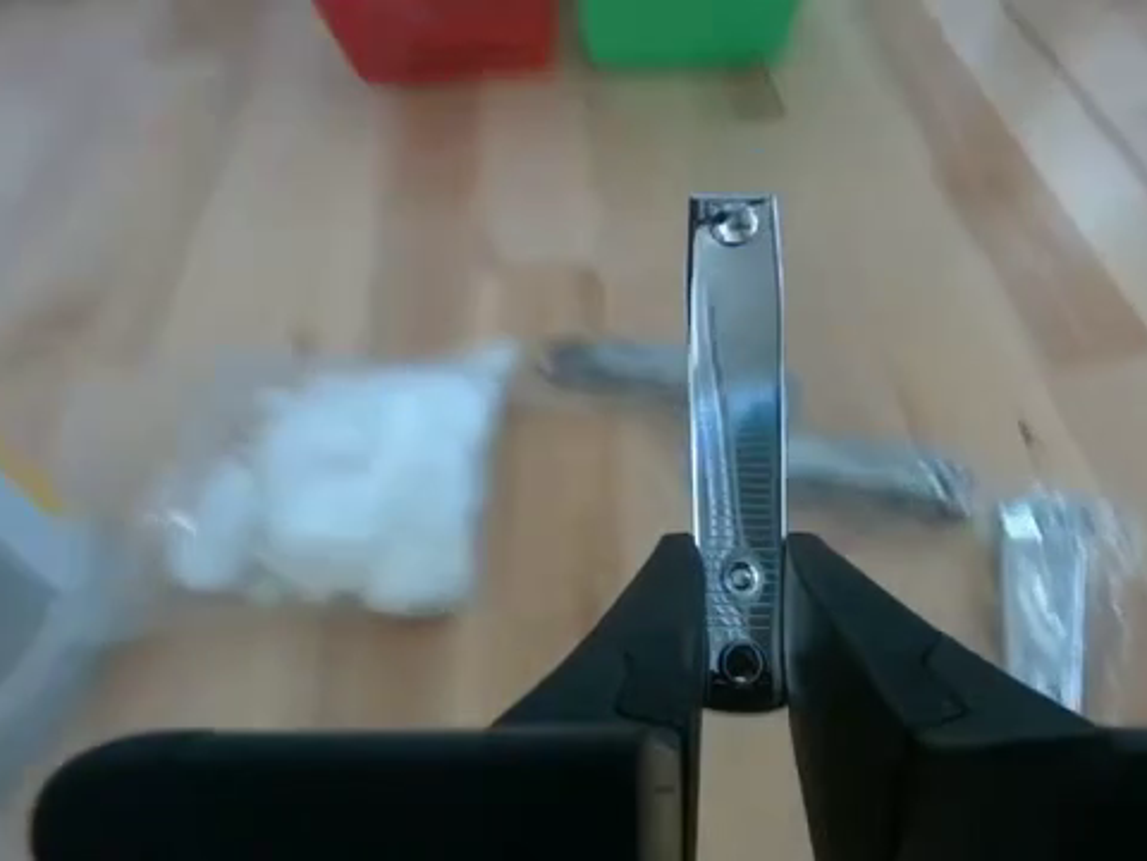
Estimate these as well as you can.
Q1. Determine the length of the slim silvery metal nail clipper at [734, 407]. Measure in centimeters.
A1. I'd guess 8 centimeters.

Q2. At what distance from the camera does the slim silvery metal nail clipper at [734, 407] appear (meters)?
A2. Around 0.11 meters.

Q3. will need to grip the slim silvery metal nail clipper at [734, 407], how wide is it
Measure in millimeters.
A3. Somewhere near 13 millimeters.

